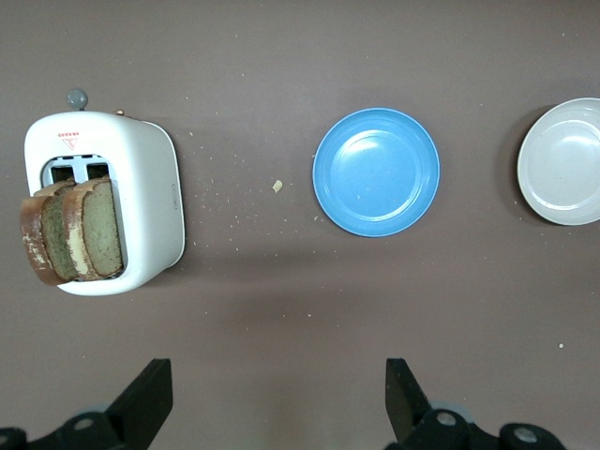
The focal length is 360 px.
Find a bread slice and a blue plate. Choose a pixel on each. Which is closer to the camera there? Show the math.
Bread slice: pixel (88, 206), depth ≈ 37.5 cm
Blue plate: pixel (376, 169), depth ≈ 57.8 cm
Depths: 37.5 < 57.8
Answer: bread slice
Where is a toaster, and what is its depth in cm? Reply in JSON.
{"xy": [84, 145], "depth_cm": 41.5}
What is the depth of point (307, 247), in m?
0.61
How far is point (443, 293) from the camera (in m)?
0.62
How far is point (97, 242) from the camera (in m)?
0.39
